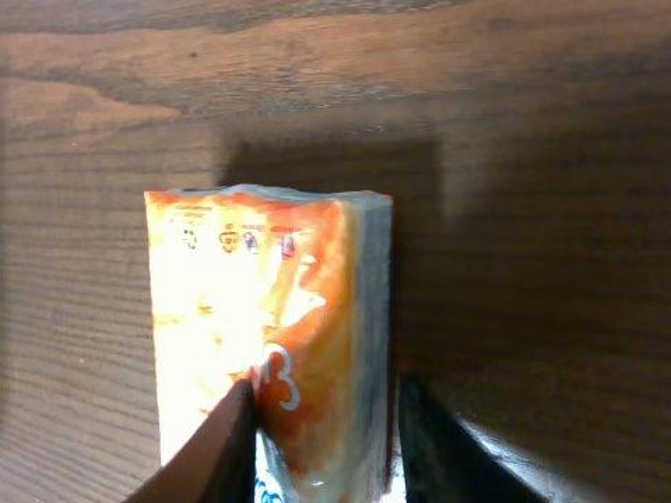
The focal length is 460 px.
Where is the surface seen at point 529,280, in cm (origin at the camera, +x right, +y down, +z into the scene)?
(3.8, 0.6, 9.1)

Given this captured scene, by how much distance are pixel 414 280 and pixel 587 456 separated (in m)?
0.047

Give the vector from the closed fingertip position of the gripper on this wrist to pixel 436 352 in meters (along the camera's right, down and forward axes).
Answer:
(0.026, -0.012, 0.005)

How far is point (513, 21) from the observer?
0.286 feet

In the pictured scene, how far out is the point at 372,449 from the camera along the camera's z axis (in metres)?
0.094

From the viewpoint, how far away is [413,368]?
0.102 m

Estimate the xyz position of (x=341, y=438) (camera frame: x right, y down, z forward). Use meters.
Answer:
(0.001, 0.034, 0.083)

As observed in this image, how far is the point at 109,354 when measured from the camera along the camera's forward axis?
142mm

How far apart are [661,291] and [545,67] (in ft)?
0.149

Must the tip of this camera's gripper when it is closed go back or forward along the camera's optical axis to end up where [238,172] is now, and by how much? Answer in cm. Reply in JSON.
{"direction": "forward", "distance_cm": 2.1}

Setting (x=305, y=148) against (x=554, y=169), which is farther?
(x=305, y=148)

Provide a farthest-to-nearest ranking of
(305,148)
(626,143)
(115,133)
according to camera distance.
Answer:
1. (115,133)
2. (305,148)
3. (626,143)

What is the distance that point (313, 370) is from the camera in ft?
0.263

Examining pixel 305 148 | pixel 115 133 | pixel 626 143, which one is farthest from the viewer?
pixel 115 133

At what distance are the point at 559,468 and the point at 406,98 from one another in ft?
0.268

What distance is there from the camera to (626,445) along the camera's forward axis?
87 mm

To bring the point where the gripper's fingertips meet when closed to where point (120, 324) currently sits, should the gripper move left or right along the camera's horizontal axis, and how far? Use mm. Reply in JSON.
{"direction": "left", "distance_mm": 63}

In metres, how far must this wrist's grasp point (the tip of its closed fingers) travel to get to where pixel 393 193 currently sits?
0.050

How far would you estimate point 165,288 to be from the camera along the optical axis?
9.4 centimetres

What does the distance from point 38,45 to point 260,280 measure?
0.409ft

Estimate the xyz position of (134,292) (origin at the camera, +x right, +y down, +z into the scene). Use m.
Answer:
(-0.061, 0.013, 0.135)

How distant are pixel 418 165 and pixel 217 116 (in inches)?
2.15

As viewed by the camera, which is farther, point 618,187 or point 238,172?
point 238,172

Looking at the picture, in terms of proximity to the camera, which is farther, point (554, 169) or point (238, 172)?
point (238, 172)

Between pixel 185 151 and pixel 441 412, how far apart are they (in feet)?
0.301

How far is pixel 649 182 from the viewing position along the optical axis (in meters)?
0.081

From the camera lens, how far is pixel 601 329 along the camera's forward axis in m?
0.086
